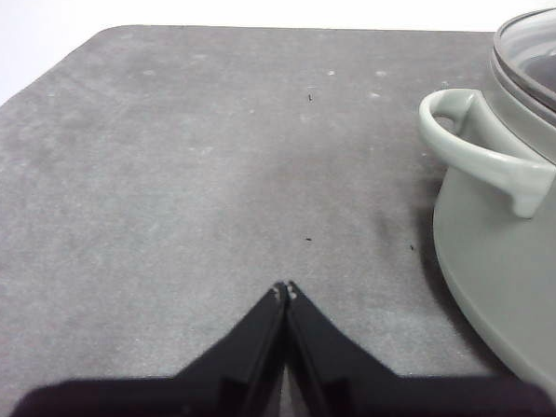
1. Figure out the depth difference between pixel (491, 239) and the closer pixel (322, 318)
8.6 centimeters
2. Estimate the camera's range to pixel (219, 271).
27.6 centimeters
3. distance from pixel (245, 192) to pixel (6, 263)?
17.2 centimeters
